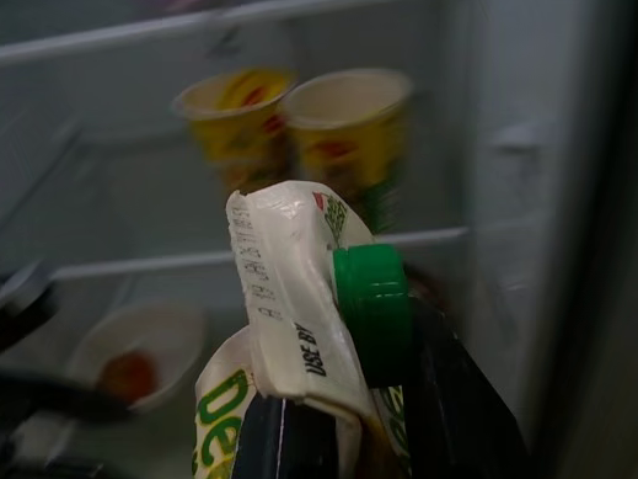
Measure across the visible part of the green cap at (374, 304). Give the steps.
Physical size: about 2.6 cm
Edge pixels: (366, 245), (385, 387)
Size in the image = sqrt((385 - 366)^2 + (387 - 245)^2) = 143 px
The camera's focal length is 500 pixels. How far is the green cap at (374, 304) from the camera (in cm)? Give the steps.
Depth = focal length * physical size / size in the image = 500 * 2.6 / 143 = 9.1 cm
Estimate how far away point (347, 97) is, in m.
0.340
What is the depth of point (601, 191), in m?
0.177
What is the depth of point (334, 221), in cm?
11.5
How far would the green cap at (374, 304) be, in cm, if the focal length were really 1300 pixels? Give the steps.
Depth = focal length * physical size / size in the image = 1300 * 2.6 / 143 = 23.6 cm
